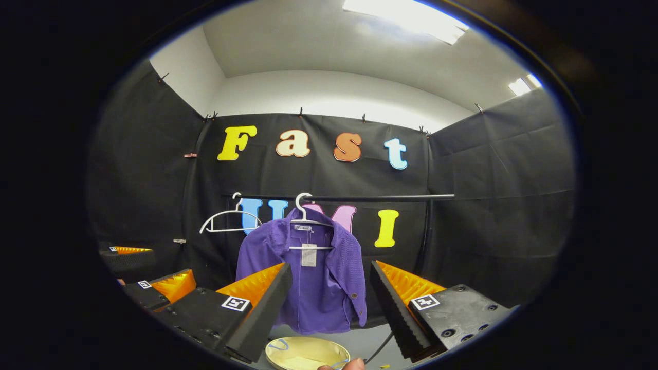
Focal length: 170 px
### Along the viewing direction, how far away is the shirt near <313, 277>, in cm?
51.5 cm

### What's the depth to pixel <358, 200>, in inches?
17.5 in

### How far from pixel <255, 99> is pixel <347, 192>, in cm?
127.4 cm

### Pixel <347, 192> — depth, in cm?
111.9 cm

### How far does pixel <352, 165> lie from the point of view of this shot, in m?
1.157 m

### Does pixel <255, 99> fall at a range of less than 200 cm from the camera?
yes

